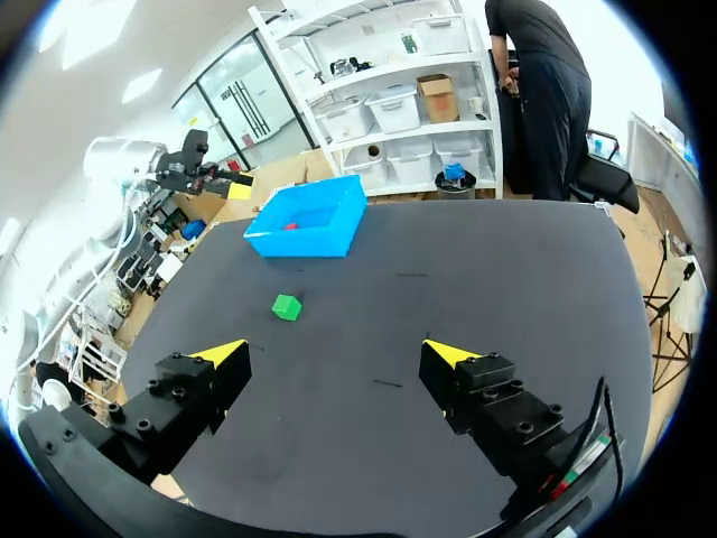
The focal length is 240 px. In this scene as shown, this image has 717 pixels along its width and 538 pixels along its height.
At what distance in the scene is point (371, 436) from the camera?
20.8 cm

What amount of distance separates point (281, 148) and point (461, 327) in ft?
13.130

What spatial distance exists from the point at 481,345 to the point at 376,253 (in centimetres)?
22.5

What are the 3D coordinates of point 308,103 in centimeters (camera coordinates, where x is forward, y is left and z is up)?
(128.0, 23.9, 102.9)

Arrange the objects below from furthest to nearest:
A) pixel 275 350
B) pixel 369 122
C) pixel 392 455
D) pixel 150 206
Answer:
pixel 150 206
pixel 369 122
pixel 275 350
pixel 392 455

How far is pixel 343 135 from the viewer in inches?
52.95

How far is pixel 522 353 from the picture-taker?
198 mm

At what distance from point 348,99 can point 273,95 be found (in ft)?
7.755

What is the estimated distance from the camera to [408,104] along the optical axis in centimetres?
104.3

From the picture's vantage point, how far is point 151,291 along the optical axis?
2.570 metres

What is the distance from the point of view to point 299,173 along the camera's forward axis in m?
2.693

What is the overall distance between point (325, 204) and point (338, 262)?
0.188 meters

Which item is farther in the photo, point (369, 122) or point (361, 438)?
point (369, 122)

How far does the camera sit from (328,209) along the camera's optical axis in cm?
54.3

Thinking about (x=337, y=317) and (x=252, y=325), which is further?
(x=252, y=325)

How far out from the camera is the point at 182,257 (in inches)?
102.51

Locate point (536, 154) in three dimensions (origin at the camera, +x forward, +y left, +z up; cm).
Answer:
(100.7, -119.4, 67.7)

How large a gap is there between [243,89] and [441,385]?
13.833 feet

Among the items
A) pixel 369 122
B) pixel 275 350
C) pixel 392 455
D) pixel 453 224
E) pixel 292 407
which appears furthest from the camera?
pixel 369 122

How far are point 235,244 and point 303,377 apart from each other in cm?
45.9

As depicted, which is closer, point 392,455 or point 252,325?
point 392,455

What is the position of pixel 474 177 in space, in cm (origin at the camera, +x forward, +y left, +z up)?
(116.0, -74.2, 48.6)

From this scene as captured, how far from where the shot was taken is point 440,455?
0.165m
